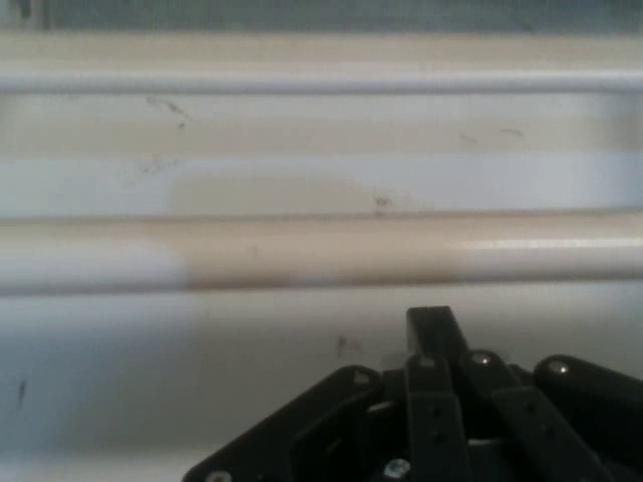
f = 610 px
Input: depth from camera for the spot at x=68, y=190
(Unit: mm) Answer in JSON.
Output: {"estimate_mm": 305}
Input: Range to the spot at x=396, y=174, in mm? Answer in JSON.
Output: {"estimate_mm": 321}
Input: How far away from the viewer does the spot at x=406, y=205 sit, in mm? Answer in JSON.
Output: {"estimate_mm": 313}
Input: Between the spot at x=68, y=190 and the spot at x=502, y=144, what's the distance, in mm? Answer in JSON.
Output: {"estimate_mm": 228}
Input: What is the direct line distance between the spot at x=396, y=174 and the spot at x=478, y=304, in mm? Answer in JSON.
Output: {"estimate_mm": 80}
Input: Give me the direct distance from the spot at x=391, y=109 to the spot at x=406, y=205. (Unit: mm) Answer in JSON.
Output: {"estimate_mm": 61}
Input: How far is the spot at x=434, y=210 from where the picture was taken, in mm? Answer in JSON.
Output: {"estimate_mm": 313}
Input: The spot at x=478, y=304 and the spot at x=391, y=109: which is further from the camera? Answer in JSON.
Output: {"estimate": "spot at x=391, y=109"}
